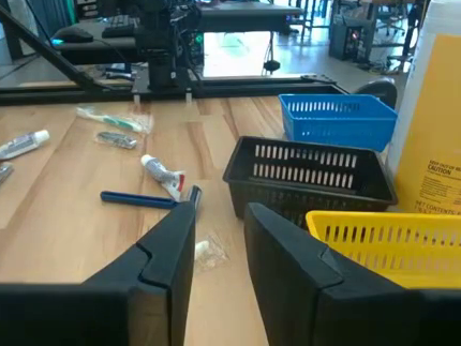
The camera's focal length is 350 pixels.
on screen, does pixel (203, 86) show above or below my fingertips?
above

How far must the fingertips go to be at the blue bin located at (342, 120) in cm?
43.1 centimeters

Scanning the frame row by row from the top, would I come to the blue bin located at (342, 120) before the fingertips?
yes

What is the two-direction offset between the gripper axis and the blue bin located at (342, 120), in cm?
right 19.7 centimeters, down 6.9 centimeters

